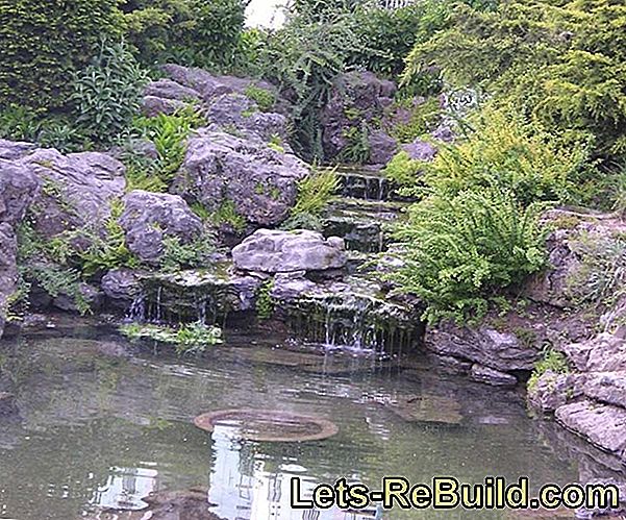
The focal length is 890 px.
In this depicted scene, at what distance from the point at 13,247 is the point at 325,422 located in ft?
15.1

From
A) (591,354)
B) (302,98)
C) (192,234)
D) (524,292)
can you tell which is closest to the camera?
(591,354)

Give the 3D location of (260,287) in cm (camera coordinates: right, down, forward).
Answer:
(-59, 31, 1014)

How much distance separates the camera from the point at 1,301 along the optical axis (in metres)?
9.12

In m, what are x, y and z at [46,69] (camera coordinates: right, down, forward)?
(-3.87, -2.77, 12.91)

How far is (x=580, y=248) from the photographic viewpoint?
28.0 feet

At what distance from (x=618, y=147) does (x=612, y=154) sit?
399 mm

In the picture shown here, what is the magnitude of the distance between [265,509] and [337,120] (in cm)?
1224

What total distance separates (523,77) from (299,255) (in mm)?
3797

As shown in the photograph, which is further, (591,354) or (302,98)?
(302,98)

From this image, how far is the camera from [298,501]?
516 cm

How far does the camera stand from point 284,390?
7.69 m

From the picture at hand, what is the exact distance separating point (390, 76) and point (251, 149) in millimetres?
6799

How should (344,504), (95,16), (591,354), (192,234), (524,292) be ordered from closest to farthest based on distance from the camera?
(344,504) < (591,354) < (524,292) < (192,234) < (95,16)

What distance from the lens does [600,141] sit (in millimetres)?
10734

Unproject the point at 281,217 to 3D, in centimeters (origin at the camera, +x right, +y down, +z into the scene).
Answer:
(-42, -57, 1188)

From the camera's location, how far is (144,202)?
421 inches

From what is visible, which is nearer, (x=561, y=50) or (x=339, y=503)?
(x=339, y=503)

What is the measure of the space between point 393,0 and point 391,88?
12.6 feet

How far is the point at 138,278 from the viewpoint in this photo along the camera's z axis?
33.8 ft

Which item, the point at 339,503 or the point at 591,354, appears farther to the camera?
the point at 591,354

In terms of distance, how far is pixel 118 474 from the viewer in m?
5.40

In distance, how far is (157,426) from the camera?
643 centimetres
